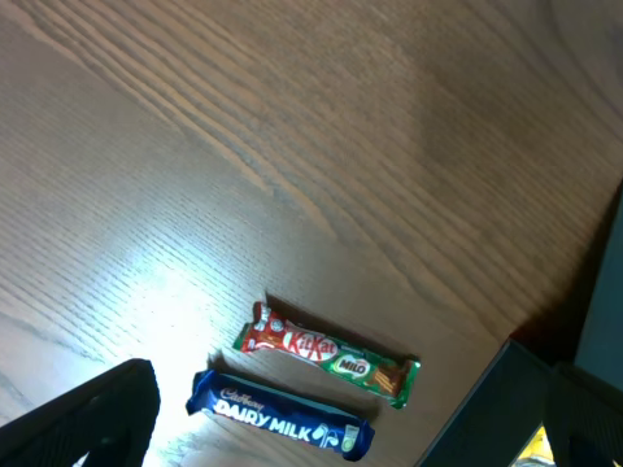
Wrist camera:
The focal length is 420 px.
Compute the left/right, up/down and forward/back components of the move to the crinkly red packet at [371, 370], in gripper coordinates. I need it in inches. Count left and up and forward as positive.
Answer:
[-0.7, -6.2, 6.6]
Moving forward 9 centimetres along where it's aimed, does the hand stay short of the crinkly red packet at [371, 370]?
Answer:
Yes.
